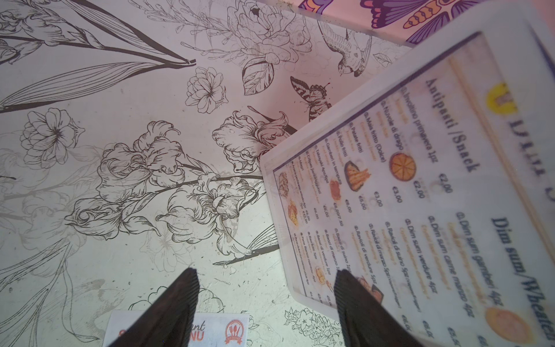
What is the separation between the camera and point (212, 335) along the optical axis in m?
0.21

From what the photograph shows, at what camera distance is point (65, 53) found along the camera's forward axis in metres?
0.23

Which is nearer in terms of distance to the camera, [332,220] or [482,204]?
[482,204]

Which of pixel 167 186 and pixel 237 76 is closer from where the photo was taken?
pixel 167 186

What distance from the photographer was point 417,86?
108 millimetres

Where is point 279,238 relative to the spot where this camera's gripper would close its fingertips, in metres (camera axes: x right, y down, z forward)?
(0.015, 0.029, 0.148)

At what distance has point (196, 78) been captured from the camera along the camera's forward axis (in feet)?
0.88

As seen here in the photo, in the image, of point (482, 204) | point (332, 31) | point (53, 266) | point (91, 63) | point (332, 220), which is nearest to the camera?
point (482, 204)

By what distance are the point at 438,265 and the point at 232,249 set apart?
0.19m

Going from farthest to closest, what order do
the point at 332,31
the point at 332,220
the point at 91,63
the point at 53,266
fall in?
1. the point at 332,31
2. the point at 91,63
3. the point at 53,266
4. the point at 332,220

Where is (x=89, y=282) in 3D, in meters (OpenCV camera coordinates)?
(-0.181, 0.107, 0.196)

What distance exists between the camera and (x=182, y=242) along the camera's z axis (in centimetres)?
22.3

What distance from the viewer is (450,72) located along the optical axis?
0.315 feet

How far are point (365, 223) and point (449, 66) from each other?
98 mm

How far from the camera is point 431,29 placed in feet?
1.28

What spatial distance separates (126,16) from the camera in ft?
0.86

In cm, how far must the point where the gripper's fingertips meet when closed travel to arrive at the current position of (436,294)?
9.7

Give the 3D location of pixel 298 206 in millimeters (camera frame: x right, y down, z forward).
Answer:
(32, 36, 205)

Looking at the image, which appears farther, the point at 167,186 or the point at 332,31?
the point at 332,31

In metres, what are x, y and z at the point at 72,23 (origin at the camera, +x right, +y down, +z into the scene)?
(-0.245, -0.173, 0.243)

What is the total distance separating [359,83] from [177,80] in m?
0.29

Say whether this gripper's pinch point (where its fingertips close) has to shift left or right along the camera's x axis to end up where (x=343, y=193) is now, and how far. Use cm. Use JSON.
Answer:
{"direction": "right", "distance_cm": 6.0}

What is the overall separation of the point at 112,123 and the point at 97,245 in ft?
0.42

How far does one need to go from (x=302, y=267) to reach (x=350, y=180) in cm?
11.5

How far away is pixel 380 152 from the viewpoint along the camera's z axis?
0.420 feet

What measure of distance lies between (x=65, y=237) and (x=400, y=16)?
0.60 meters

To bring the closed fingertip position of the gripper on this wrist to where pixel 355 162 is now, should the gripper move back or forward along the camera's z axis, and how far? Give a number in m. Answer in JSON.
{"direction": "forward", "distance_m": 0.049}
